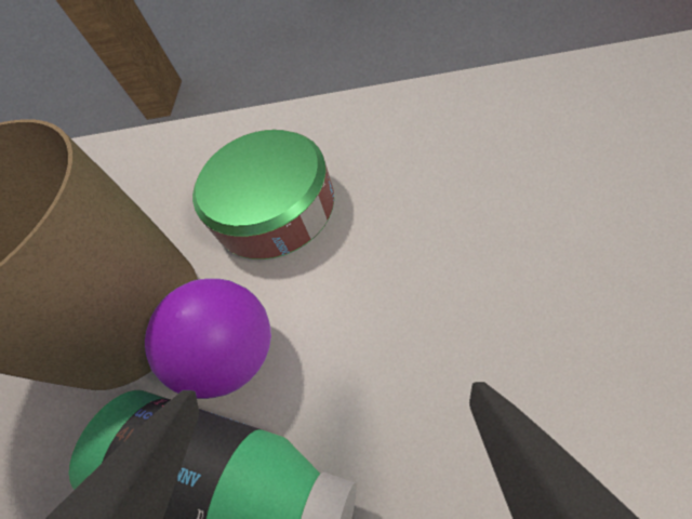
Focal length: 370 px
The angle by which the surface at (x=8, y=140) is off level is 90°.
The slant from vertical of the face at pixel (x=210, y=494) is 86°.
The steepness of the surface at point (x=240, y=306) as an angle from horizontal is 53°.
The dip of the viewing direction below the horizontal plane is 58°.
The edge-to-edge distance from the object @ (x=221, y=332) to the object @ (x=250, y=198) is 1.2 inches.
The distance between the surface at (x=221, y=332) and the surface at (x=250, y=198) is 3.5 inches.
